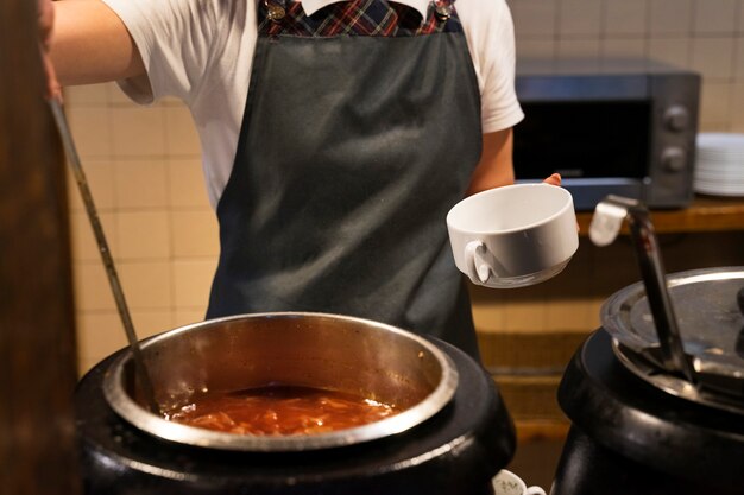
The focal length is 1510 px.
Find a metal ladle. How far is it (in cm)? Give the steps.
Position in the image: (106, 255)
Endpoints: (51, 99), (158, 414)
Span in pixels = √((158 - 51)² + (414 - 99)²) = 333 px
Physical span ≈ 26.6 cm
Depth = focal length · physical span / span in pixels = 1510 · 26.6 / 333 = 120.6 cm
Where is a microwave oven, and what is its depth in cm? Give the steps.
Position in the image: (609, 128)
Endpoints: (523, 109), (694, 145)
Span in pixels = √((694 - 523)² + (145 - 109)²) = 175 px
Physical span ≈ 32.5 cm
Depth = focal length · physical span / span in pixels = 1510 · 32.5 / 175 = 280.4 cm
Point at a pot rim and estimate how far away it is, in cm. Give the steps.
Position in the image: (279, 442)
Endpoints: (108, 404), (453, 394)
Span in pixels = √((453 - 108)² + (404 - 394)²) = 345 px
Physical span ≈ 26.5 cm
Depth = focal length · physical span / span in pixels = 1510 · 26.5 / 345 = 116.0 cm
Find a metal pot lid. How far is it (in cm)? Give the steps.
Position in the image: (695, 328)
Endpoints: (601, 311), (743, 343)
Span in pixels = √((743 - 601)² + (343 - 311)²) = 146 px
Physical span ≈ 12.8 cm
Depth = focal length · physical span / span in pixels = 1510 · 12.8 / 146 = 132.4 cm
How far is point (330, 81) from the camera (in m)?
1.825
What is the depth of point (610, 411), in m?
1.266
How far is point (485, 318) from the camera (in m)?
3.106
